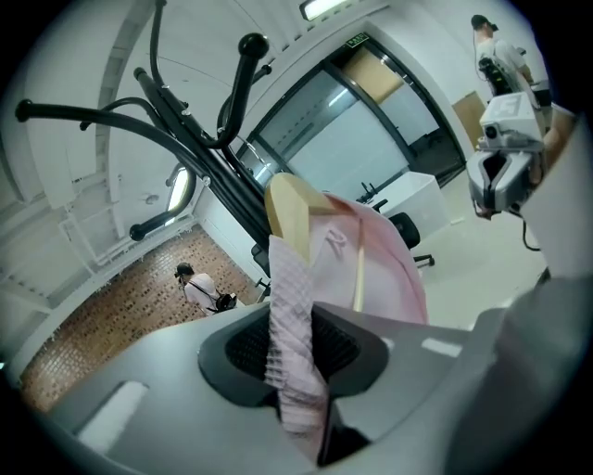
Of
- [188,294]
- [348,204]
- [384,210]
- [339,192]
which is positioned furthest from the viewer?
[339,192]

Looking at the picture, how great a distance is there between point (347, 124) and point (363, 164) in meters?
0.63

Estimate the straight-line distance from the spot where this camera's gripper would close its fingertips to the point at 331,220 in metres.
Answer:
0.09

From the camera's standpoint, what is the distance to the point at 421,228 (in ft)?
4.06

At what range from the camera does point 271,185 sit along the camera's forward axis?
0.12 meters

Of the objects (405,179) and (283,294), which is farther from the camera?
(405,179)

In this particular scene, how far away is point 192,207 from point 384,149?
3706 millimetres

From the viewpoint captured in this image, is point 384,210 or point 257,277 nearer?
point 384,210

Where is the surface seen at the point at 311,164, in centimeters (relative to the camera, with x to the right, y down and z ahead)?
(32.4, -111.7, 206.1)

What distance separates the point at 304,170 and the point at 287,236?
2.30m

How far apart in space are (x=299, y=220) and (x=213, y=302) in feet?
6.96

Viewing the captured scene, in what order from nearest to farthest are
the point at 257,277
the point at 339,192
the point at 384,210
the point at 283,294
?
the point at 283,294 → the point at 384,210 → the point at 339,192 → the point at 257,277

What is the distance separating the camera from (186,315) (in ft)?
6.26

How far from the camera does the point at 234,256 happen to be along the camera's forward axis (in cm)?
313.8

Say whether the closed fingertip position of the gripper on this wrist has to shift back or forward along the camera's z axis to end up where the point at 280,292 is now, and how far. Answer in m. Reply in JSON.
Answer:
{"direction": "back", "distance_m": 0.022}

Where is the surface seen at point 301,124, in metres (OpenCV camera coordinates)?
(0.160, -1.719, 1.839)

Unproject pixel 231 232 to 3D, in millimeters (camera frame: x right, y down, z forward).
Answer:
(-1265, -55, 2802)

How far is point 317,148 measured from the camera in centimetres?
192.3

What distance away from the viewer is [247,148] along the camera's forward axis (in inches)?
89.13

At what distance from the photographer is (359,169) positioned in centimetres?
188.1

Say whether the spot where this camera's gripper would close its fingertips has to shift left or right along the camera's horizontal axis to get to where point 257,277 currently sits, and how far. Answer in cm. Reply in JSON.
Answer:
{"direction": "left", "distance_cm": 83.5}

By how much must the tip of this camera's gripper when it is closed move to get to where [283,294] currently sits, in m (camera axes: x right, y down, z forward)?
(-0.013, -0.014, -0.022)

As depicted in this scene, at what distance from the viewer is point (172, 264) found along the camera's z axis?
2.16 m

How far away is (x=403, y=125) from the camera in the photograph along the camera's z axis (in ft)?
4.65

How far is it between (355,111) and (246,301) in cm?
405.5

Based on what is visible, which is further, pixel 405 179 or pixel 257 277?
pixel 257 277

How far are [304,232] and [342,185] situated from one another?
2257mm
